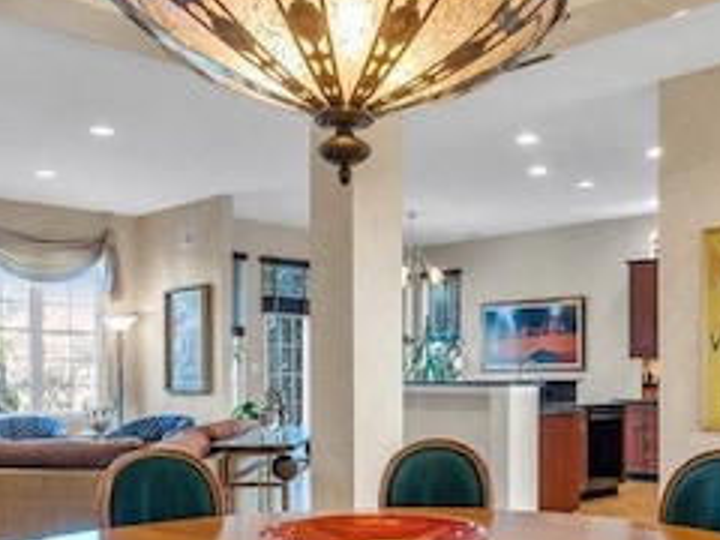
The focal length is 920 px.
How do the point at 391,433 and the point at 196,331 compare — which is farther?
the point at 196,331

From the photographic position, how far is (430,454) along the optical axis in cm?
281

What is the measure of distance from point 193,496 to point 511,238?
7.94 meters

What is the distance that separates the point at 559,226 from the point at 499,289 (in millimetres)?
1035

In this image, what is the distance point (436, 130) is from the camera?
19.9 ft

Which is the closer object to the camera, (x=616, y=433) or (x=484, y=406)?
(x=484, y=406)

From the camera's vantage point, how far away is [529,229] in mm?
9910

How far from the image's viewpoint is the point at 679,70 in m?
4.88

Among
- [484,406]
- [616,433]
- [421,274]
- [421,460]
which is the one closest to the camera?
[421,460]

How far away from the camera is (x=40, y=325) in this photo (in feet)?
30.0

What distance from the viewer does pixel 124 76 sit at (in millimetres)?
5281

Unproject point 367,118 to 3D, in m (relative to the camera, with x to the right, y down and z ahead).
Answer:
(0.02, -0.32, 2.12)

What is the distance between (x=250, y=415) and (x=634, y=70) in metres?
3.77

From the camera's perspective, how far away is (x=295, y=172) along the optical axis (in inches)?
296

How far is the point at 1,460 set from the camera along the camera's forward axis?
190 inches

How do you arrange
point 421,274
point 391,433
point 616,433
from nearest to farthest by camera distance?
1. point 391,433
2. point 616,433
3. point 421,274

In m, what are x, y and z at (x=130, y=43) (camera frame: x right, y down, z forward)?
(-0.86, -0.84, 3.77)

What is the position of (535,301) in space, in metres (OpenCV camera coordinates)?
(1.90, 0.36, 9.78)

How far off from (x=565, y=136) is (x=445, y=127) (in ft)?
2.81

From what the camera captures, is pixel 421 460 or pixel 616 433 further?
pixel 616 433

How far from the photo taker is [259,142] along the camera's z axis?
261 inches

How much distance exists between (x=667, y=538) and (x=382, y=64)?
47.5 inches

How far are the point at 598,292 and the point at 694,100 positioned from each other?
180 inches
